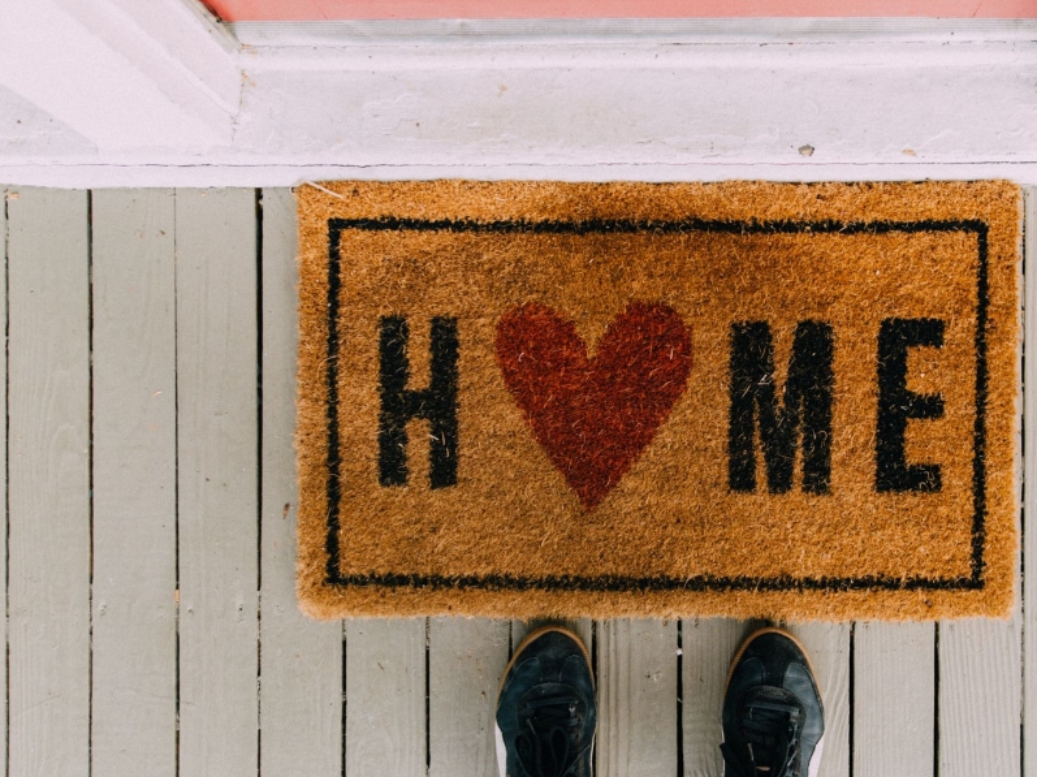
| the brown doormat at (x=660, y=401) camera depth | 1029 mm |
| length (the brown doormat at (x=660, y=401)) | 750 mm |
